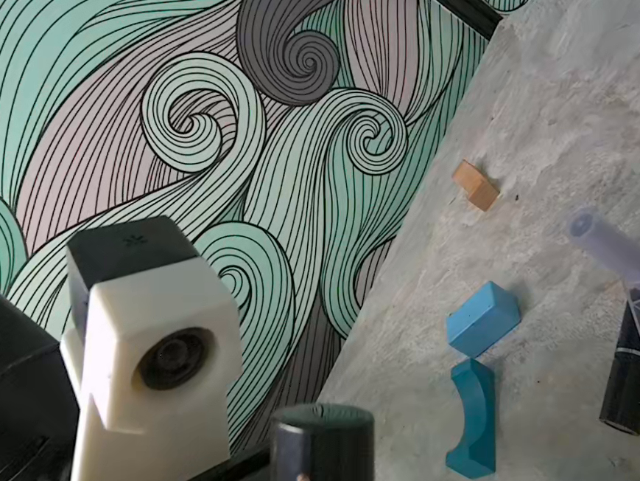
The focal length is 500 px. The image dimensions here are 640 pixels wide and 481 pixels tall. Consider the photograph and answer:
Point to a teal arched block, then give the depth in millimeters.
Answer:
(476, 417), 348 millimeters

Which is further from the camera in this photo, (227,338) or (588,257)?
(588,257)

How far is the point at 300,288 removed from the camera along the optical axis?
2.368 feet

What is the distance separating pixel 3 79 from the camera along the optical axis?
1.974 feet

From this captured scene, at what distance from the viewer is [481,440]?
0.337m

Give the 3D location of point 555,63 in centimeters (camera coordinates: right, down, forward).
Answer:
(22.7, -16.0, 47.2)

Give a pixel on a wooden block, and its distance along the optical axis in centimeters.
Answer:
(476, 184), 47.7 centimeters

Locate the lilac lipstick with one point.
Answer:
(619, 251)

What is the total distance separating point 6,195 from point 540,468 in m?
0.631

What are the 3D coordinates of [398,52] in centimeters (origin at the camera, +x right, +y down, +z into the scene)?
(12.1, -27.1, 75.1)

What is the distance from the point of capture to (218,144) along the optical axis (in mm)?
679

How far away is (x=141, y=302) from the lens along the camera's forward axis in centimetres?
11.9

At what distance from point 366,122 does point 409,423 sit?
1.431 ft

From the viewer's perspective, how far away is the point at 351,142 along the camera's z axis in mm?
735

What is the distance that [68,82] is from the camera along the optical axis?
623 millimetres

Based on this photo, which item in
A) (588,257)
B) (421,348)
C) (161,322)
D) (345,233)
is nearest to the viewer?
(161,322)

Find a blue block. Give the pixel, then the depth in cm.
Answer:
[483, 313], 37.4 cm

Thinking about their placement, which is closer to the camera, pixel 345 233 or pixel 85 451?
pixel 85 451

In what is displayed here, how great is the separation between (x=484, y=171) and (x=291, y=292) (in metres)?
0.328

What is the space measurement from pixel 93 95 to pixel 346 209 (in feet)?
1.233

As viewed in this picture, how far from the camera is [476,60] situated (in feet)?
2.586
